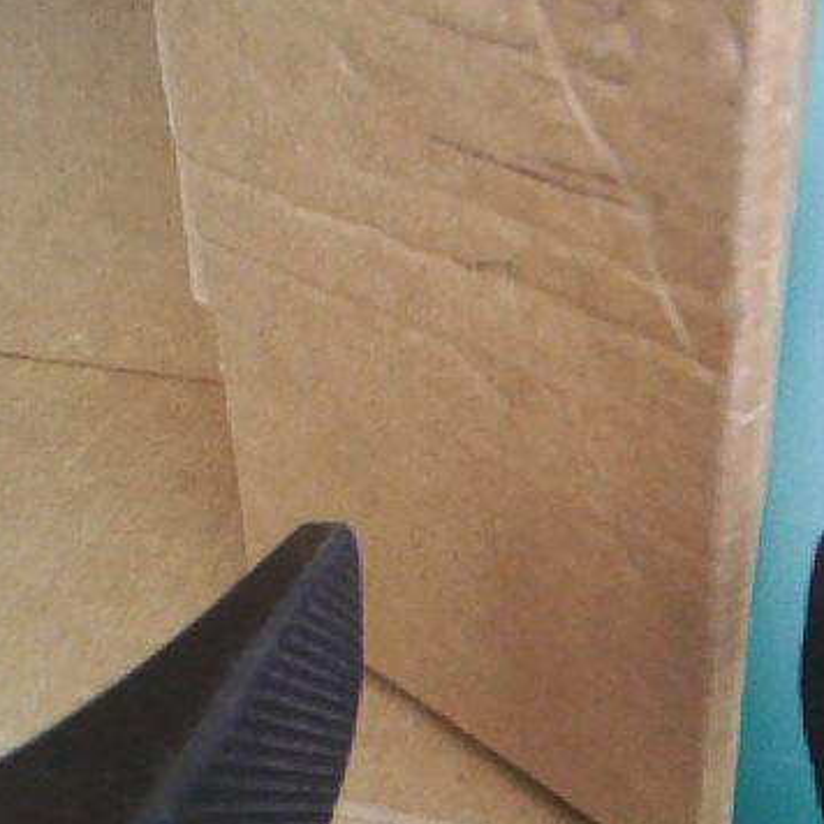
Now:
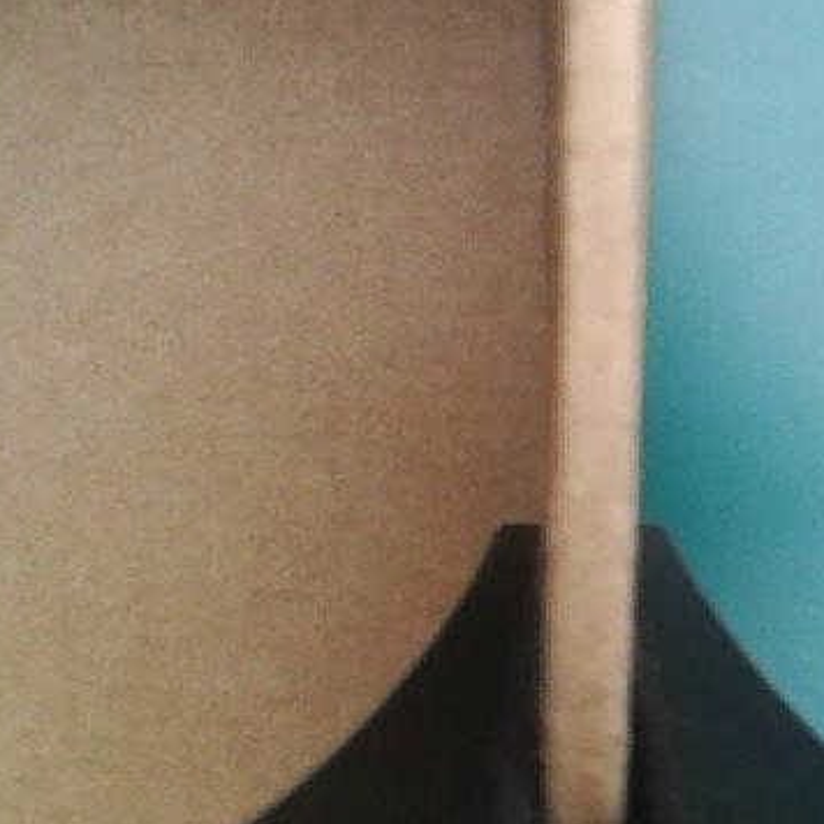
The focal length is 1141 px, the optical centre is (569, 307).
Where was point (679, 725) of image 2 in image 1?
on the gripper
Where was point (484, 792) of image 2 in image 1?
on the gripper
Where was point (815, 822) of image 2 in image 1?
on the gripper
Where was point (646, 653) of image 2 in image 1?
on the gripper
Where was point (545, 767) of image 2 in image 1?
on the gripper
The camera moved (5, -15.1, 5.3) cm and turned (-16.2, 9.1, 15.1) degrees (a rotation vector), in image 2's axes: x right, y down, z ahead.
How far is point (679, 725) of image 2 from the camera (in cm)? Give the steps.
Same point in image 1: it moves with the camera, so can't triangulate
Depth by eye: about 8.1 cm
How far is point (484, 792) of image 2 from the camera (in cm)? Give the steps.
Same point in image 1: it moves with the camera, so can't triangulate
Depth by eye: about 7.2 cm
